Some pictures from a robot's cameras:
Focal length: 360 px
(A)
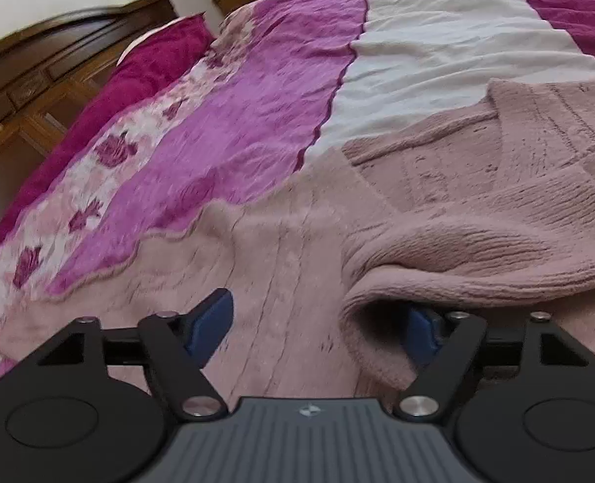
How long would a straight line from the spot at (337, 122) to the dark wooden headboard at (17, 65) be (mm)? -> 1355
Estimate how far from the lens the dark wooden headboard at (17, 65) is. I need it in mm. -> 962
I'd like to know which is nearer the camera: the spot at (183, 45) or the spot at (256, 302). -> spot at (256, 302)
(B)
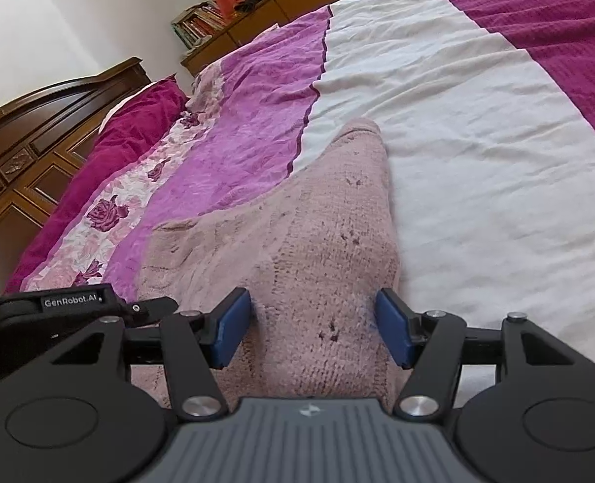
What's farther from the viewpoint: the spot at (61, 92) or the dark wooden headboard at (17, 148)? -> spot at (61, 92)
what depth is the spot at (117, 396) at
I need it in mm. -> 57
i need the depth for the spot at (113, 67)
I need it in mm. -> 1669
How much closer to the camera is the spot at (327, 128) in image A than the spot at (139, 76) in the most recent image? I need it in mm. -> 1475
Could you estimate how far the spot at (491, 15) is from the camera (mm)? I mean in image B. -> 388
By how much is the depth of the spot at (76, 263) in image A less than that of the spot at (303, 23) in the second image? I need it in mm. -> 491
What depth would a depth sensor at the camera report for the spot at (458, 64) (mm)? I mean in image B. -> 324
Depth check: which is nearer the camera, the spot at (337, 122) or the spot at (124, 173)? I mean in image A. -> spot at (337, 122)
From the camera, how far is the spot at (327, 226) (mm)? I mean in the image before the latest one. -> 250
